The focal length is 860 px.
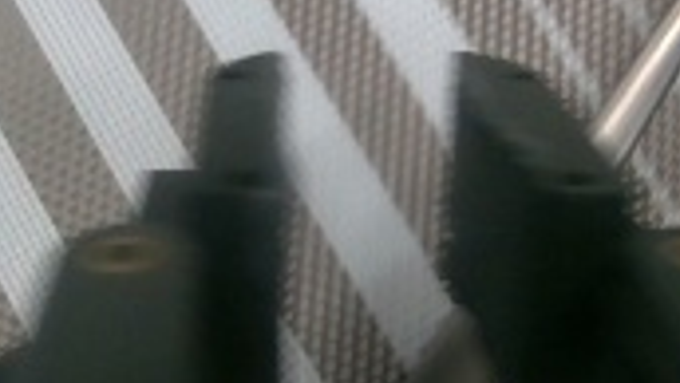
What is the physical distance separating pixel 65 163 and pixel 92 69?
0.049ft

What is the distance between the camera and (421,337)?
0.123 metres

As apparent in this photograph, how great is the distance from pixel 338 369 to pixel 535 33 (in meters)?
0.058

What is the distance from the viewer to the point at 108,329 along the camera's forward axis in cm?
6.9

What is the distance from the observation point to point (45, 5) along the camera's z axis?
0.424 feet

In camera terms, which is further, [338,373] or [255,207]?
[338,373]

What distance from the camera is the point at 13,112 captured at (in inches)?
4.98

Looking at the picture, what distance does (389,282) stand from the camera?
0.125m

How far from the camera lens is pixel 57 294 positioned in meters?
0.073

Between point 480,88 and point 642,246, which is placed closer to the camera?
point 642,246

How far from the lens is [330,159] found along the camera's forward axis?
12.7 centimetres

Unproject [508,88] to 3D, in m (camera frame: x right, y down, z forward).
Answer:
(0.019, -0.012, 0.101)

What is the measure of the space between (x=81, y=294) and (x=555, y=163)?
47mm

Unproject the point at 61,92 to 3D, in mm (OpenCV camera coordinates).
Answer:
(-42, -15, 127)

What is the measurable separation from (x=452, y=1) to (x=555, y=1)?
0.62 inches

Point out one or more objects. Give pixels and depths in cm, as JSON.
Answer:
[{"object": "fork", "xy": [662, 49], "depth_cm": 13.1}]

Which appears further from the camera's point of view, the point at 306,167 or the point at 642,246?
the point at 306,167

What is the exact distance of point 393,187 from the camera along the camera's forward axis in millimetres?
127
